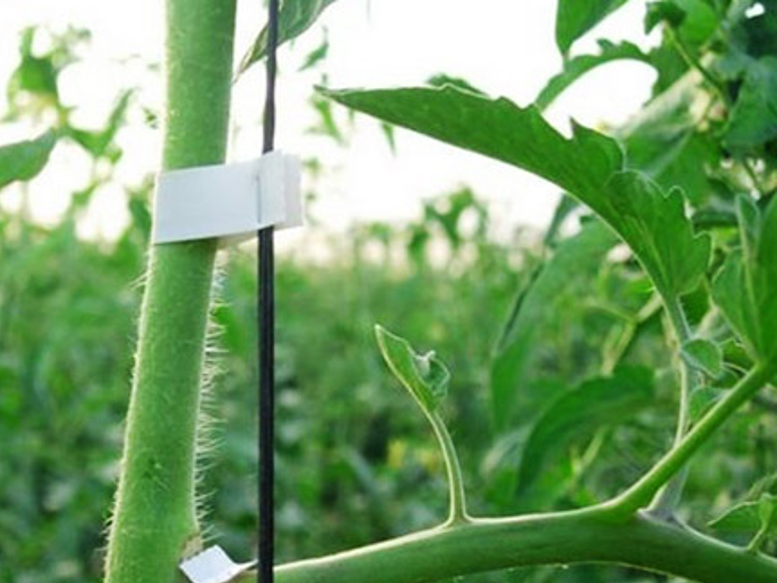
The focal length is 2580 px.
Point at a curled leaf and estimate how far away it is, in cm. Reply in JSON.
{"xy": [415, 370], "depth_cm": 42.5}
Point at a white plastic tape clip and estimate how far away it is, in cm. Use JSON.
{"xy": [228, 199], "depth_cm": 43.7}
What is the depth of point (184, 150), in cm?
43.7
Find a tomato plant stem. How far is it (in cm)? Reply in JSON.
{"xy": [691, 443], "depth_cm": 40.3}
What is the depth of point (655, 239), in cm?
41.9
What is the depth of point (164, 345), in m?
0.433
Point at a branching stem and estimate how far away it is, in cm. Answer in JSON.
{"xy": [684, 412], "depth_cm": 42.3}
